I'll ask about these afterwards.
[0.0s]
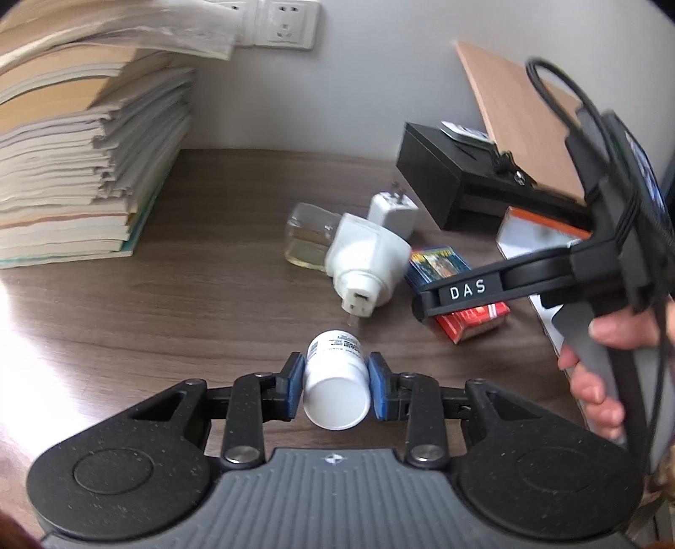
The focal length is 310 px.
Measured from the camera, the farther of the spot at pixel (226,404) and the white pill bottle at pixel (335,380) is the white pill bottle at pixel (335,380).
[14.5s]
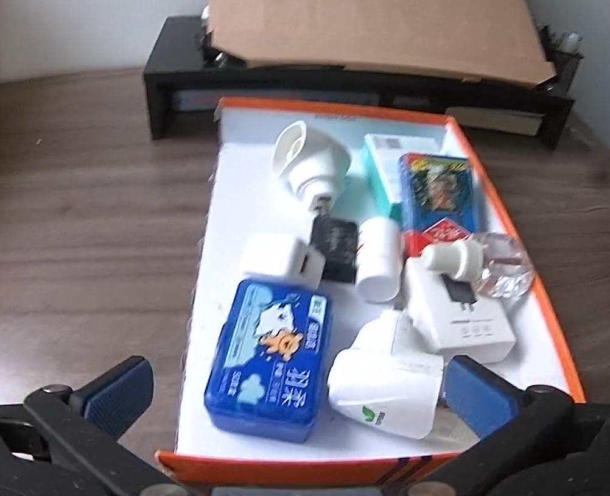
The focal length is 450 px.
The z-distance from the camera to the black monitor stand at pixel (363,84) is 43.7 centimetres.
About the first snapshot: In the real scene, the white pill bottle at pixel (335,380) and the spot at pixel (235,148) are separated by 42.9 centimetres, point to point.
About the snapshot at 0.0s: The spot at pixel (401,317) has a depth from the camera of 23.2 centimetres.
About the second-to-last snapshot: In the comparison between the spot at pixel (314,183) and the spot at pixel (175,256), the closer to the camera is the spot at pixel (175,256).
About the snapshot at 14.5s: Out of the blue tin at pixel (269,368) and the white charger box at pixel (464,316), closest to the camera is the blue tin.
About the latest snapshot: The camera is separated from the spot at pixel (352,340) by 28.5 centimetres.
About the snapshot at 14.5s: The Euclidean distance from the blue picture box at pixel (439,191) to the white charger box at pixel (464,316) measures 10.3 centimetres.
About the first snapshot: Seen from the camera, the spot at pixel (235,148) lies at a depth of 43.2 centimetres.
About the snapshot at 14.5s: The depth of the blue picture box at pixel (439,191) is 33.0 centimetres.
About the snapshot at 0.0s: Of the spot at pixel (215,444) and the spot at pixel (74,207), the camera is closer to the spot at pixel (215,444).
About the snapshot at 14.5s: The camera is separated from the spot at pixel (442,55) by 41.3 centimetres.
